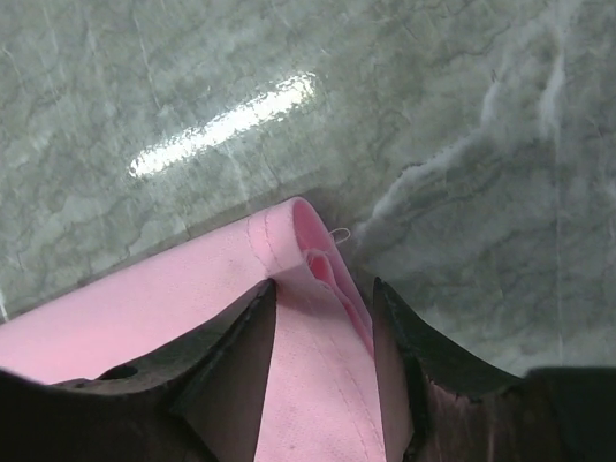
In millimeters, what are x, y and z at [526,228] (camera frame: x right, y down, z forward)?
(65, -1, 129)

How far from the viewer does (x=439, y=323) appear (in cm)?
14.8

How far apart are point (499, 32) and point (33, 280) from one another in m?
0.20

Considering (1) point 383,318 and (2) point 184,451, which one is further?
(1) point 383,318

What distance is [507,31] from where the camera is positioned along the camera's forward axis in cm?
11.4

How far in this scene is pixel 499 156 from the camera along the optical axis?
12.5 cm

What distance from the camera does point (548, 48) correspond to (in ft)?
0.37

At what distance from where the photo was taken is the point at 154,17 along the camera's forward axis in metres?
0.14

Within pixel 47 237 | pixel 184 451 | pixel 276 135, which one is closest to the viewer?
pixel 184 451

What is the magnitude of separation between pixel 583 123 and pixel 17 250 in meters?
0.21

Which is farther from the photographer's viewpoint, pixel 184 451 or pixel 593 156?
pixel 593 156

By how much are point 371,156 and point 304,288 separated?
0.05m

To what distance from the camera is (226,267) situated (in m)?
0.16

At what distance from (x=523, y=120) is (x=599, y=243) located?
4.3 cm

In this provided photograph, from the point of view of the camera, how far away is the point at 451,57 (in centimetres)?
12.0

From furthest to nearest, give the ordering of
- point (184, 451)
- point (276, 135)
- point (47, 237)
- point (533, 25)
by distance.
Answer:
point (47, 237), point (276, 135), point (533, 25), point (184, 451)

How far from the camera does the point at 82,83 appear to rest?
15.6 centimetres

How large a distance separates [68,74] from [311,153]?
0.09 m

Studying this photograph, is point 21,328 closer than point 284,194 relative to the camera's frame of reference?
No

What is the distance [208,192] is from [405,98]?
0.07m

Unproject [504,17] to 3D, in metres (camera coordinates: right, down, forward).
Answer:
(0.051, -0.055, 0.113)

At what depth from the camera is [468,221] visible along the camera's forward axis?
134mm

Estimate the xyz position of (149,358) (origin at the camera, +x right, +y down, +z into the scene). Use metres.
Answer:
(-0.029, 0.024, 0.085)
